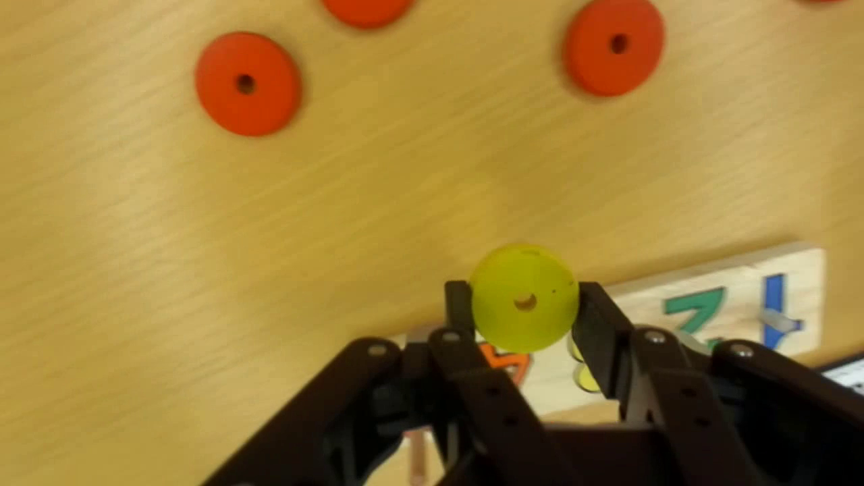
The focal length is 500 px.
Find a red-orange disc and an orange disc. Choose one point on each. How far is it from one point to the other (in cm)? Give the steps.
Red-orange disc: pixel (370, 19), depth ≈ 17.6 cm
Orange disc: pixel (247, 75), depth ≈ 18.0 cm
Offset across the image ≈ 4.9 cm
Depth offset = 18.0 − 17.6 = 0.4 cm
Straight-line distance = √(offset across the image² + depth offset²) = √(4.9² + 0.4²) = 4.9 cm
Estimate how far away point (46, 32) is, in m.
0.180
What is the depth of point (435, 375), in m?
0.116
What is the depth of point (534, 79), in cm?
19.7
